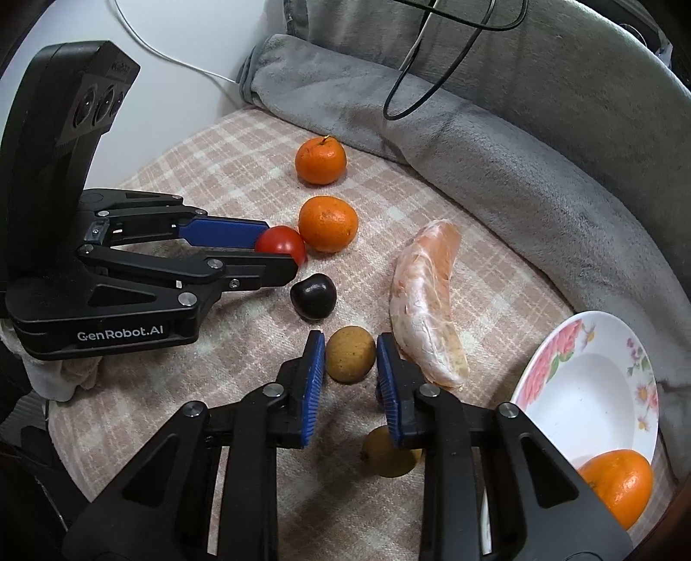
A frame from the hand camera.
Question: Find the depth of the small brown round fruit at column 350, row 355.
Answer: 0.12 m

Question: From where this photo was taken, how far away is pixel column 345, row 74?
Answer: 0.21 m

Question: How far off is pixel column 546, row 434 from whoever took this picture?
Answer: 0.10 m

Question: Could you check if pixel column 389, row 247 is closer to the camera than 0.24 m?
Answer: yes

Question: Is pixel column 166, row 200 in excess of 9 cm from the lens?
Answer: yes

